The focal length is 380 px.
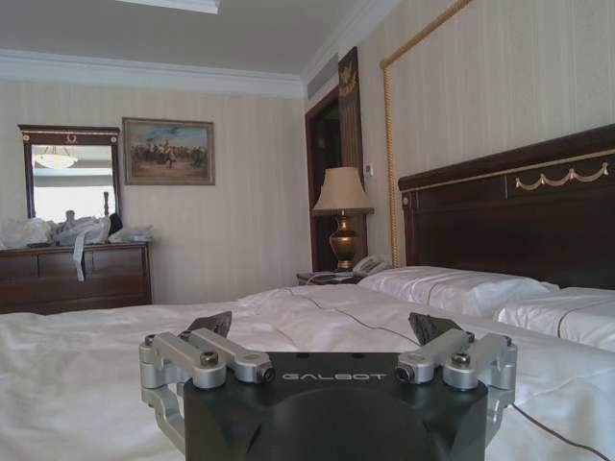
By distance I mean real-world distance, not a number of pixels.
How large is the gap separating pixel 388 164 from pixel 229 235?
185.2 cm

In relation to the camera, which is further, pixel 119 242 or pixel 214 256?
pixel 214 256

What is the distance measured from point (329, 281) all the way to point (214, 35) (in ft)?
7.300

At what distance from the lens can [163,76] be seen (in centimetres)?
355.1

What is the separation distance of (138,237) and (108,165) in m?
0.827

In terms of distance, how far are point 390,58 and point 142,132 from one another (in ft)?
7.594

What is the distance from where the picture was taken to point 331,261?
3.937 meters

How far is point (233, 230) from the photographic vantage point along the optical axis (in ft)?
12.324

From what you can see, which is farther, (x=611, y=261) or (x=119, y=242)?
(x=119, y=242)

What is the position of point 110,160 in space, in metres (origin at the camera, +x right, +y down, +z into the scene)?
(-1.718, -0.646, 3.352)

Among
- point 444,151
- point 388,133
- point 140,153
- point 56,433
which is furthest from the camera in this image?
point 140,153

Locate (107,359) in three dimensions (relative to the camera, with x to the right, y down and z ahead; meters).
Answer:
(-0.498, 0.324, 0.951)

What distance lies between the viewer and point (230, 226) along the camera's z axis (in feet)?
12.277

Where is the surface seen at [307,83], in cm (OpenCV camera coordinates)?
(5.4, -154.7, 387.1)

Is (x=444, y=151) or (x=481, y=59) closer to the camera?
(x=481, y=59)

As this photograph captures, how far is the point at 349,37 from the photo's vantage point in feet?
9.729

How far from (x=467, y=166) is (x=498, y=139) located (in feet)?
0.565

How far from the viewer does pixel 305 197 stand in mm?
4006

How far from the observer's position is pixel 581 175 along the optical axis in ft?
4.236

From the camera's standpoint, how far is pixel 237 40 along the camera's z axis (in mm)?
3155

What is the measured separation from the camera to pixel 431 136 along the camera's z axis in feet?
6.897

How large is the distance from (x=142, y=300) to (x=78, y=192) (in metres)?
1.149

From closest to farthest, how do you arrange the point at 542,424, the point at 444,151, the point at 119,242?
the point at 542,424, the point at 444,151, the point at 119,242
